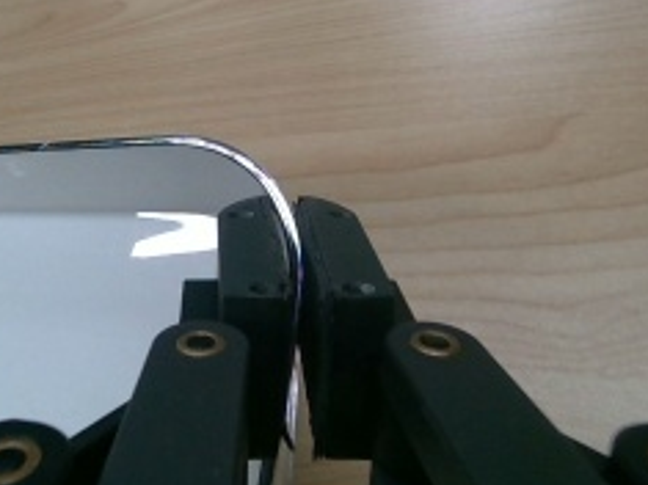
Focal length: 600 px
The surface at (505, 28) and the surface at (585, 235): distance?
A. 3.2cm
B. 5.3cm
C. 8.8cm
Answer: C
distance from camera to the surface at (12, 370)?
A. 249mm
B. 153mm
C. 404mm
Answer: B
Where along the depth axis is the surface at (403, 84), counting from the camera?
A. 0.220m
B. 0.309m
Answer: A
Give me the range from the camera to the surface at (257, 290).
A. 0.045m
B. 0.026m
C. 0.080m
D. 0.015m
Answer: C
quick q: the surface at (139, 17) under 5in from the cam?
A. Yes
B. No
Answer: B
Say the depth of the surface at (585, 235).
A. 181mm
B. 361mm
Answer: A
